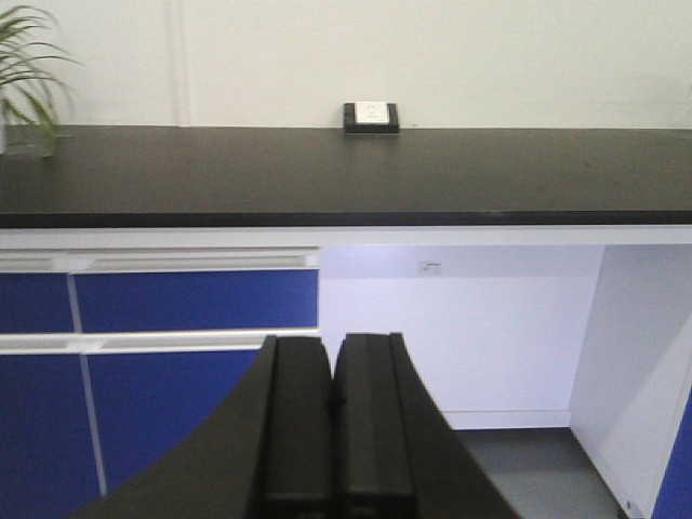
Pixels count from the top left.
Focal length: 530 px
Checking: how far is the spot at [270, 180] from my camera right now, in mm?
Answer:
approx. 988mm
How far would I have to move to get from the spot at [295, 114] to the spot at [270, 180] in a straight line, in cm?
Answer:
approx. 54.3cm
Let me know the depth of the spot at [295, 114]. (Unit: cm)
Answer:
approx. 147.7cm
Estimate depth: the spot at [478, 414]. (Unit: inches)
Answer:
approx. 57.9in
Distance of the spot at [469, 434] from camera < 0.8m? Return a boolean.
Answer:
false
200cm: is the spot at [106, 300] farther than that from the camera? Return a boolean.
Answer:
false
